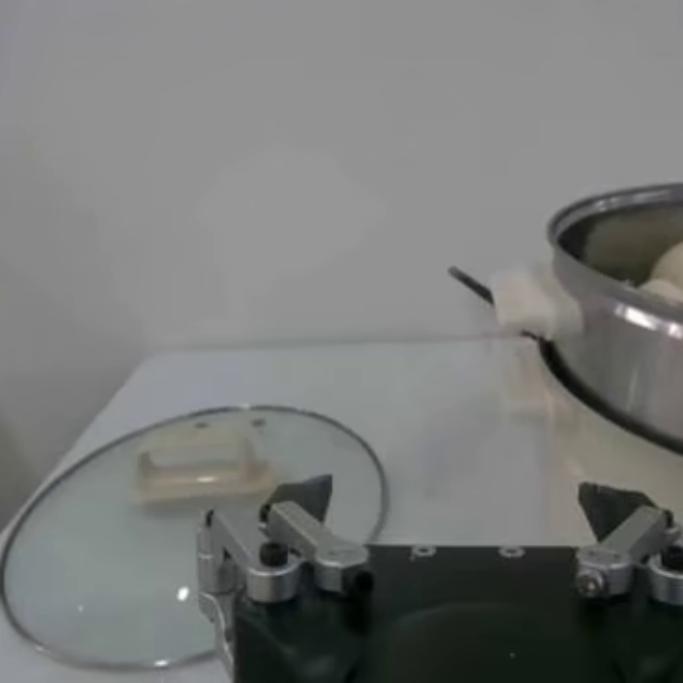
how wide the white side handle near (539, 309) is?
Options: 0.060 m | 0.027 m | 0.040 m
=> 0.040 m
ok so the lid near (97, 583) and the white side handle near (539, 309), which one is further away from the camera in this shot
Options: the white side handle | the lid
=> the lid
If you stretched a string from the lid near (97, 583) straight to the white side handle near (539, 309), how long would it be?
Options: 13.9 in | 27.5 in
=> 13.9 in
